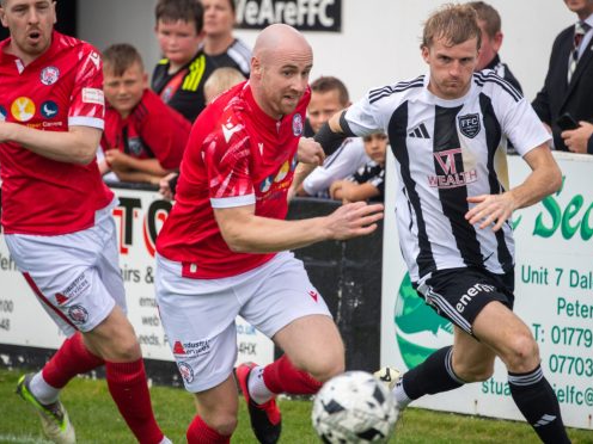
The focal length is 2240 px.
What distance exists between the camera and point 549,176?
36.8 feet

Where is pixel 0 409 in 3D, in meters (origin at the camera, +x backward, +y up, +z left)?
(-15.07, -1.27, 1.99)

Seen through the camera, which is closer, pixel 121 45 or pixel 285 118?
pixel 285 118

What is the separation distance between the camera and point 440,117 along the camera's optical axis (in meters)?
11.9

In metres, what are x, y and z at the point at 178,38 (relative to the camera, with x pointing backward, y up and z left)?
(-17.19, 1.41, 0.90)

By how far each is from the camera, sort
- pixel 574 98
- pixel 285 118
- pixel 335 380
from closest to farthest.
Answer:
pixel 335 380, pixel 285 118, pixel 574 98

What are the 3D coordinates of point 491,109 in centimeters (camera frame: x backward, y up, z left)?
(-1178, 60, -103)

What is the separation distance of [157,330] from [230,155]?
5964 millimetres

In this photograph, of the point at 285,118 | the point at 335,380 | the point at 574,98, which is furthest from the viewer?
the point at 574,98

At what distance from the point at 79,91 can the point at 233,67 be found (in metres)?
4.93

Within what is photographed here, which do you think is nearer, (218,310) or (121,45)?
(218,310)

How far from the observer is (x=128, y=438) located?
13.9 m

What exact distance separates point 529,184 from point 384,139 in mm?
4477

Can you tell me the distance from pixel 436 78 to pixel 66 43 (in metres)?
2.28

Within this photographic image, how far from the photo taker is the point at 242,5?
21.1 m

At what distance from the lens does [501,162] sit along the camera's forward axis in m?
12.0

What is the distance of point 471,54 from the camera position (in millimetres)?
11504

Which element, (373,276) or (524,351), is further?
(373,276)

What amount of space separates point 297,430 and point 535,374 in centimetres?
300

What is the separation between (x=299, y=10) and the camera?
2058 centimetres

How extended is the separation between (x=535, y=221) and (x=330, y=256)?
1887 millimetres

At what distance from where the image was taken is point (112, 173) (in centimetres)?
1684

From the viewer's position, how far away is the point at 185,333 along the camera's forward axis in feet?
37.3
